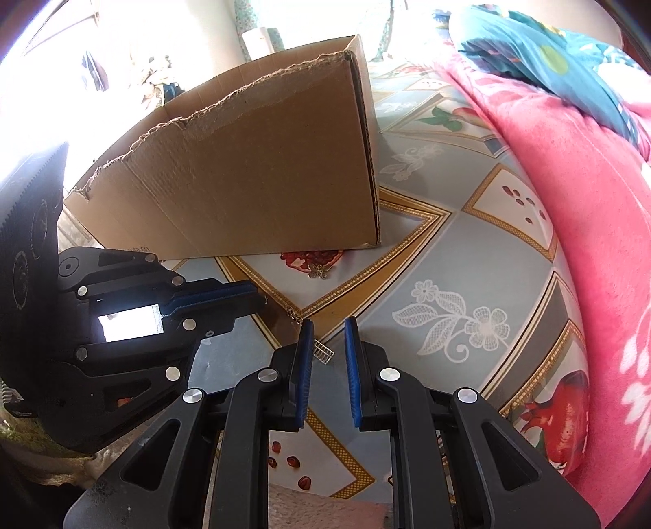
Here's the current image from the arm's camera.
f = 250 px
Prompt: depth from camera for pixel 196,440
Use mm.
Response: 54 millimetres.

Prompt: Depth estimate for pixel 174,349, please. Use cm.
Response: About 8.8 centimetres from the camera.

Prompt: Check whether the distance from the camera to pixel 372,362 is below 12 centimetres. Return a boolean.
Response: True

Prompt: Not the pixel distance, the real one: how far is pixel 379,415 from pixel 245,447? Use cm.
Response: 4.1 centimetres

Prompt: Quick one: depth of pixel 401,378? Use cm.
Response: Roughly 7.5 centimetres.

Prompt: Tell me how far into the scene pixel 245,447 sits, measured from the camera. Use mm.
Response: Maybe 49 millimetres.

